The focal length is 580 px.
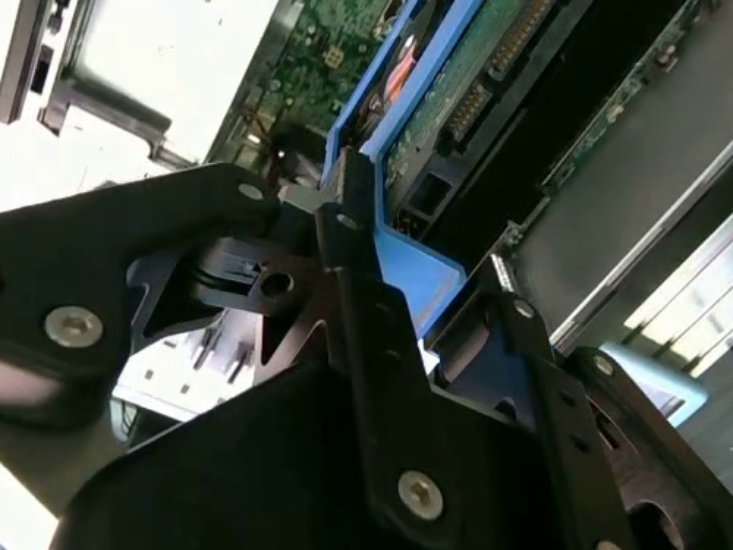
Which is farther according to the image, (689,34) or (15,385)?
(689,34)

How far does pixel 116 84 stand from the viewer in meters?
0.287

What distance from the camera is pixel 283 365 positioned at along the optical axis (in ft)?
0.340

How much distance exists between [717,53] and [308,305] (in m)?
0.382

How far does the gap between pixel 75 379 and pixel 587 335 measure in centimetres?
33.3

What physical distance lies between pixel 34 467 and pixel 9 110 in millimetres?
276

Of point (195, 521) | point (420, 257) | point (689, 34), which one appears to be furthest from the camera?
point (689, 34)

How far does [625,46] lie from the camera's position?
0.120 meters

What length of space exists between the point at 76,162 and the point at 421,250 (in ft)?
0.805

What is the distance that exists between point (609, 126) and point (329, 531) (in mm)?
447

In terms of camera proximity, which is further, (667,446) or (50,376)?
(667,446)

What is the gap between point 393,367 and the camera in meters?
0.085

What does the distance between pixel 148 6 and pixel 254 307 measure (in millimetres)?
220

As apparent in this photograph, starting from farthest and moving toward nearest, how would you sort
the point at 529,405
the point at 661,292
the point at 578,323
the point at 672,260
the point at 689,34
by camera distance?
the point at 661,292 → the point at 689,34 → the point at 578,323 → the point at 672,260 → the point at 529,405

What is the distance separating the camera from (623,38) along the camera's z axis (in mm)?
119

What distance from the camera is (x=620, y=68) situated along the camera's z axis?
0.122 m

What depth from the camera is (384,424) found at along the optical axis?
74 millimetres

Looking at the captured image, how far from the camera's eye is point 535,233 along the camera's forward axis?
0.477 m

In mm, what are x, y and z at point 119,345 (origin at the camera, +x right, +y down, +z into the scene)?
(-30, 9, 71)

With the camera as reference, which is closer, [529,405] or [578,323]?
[529,405]

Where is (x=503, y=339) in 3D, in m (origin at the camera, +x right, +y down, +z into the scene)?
(0.028, 0.013, 0.119)

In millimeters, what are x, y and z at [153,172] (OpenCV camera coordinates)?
(-111, -54, 300)

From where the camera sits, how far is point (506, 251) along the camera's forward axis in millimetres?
501
